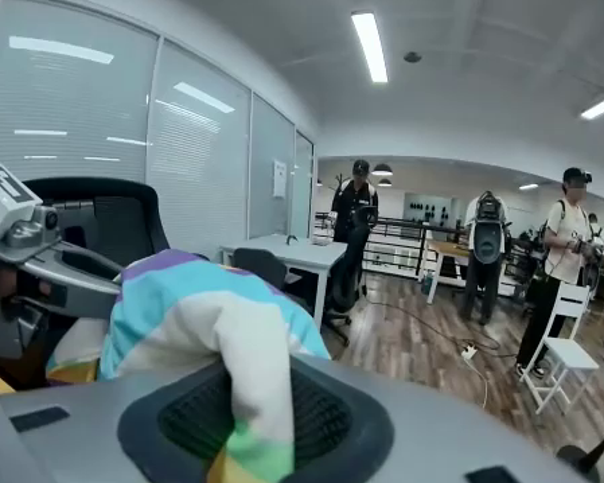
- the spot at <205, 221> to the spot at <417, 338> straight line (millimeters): 2208
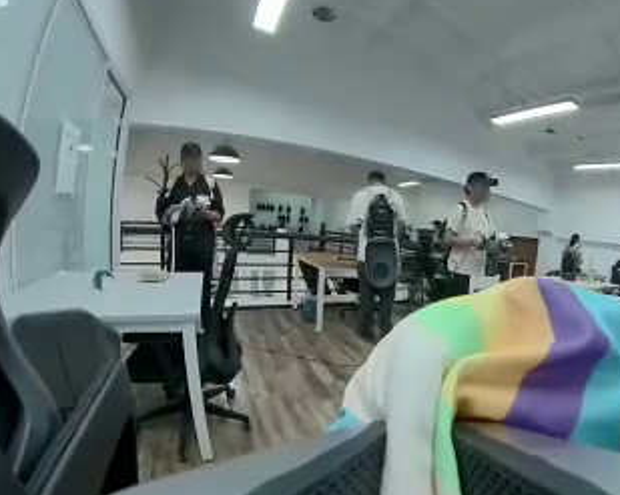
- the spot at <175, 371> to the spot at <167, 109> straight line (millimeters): 3072
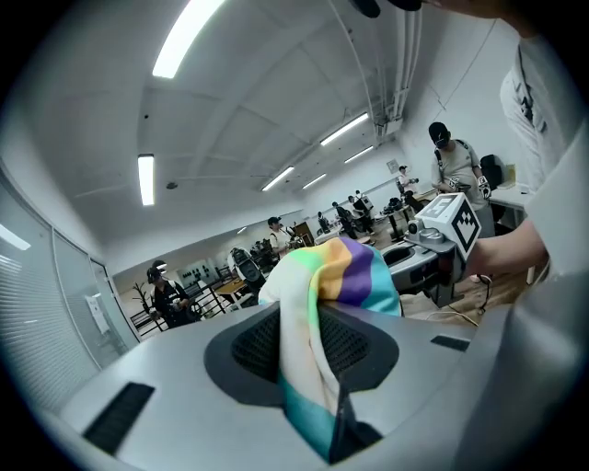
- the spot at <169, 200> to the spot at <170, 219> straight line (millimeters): 511
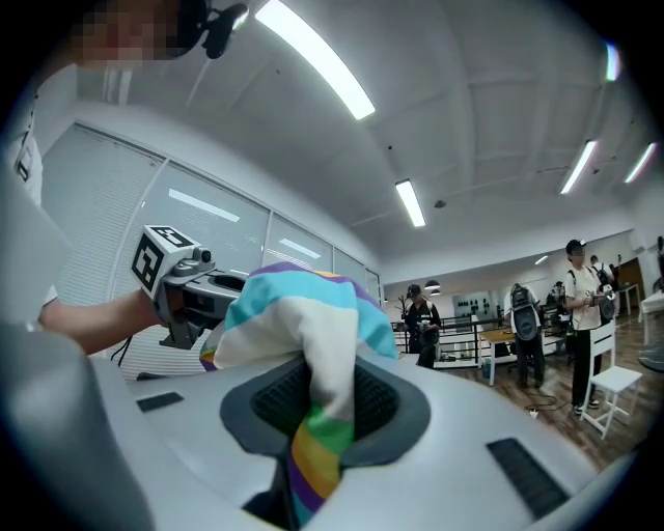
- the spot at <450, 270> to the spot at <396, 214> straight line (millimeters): 1740
